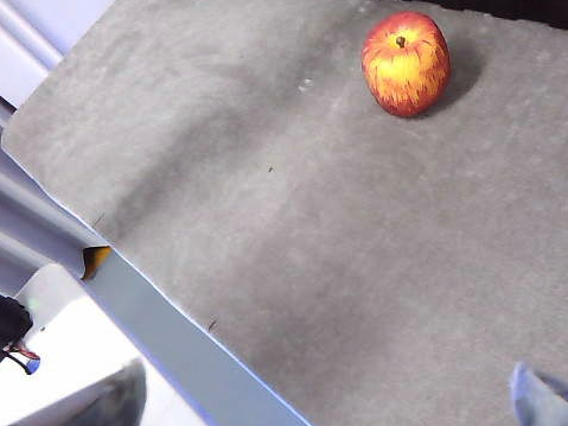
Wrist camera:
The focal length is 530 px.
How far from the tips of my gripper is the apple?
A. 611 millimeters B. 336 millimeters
B
